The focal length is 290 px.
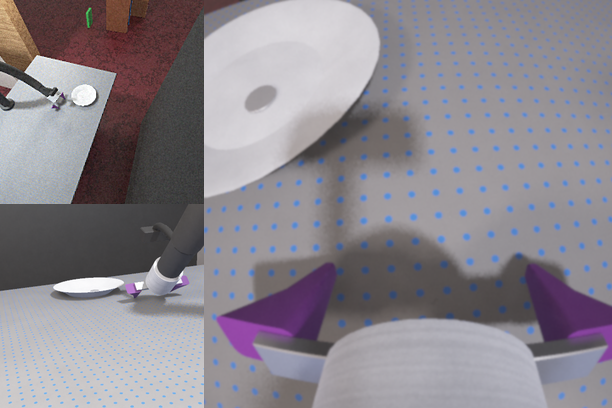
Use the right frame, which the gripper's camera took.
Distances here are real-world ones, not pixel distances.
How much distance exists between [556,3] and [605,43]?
66 mm

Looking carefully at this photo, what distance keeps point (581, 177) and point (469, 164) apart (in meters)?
0.061

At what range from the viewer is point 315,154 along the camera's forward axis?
0.145m

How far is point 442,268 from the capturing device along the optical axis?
120 millimetres

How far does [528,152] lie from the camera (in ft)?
0.461

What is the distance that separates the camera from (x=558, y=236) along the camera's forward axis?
0.402 feet

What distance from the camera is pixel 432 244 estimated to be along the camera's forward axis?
0.124 m

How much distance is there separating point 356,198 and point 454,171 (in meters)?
0.048

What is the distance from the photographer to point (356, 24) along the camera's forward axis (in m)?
0.163

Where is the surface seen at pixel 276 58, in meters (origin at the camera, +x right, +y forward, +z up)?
(-0.095, 0.174, 0.101)

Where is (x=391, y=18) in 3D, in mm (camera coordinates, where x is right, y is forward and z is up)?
(-15, 192, 141)

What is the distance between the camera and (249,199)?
13.6 centimetres

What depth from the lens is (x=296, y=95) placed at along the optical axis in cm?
15.7

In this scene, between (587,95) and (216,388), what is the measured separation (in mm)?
270

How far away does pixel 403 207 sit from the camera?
0.431ft

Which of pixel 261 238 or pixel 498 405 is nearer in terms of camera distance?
pixel 498 405

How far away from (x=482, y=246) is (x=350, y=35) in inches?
5.88

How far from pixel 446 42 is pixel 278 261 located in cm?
16.9

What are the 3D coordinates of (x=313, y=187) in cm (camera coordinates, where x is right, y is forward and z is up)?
(-4.6, 13.7, 0.8)
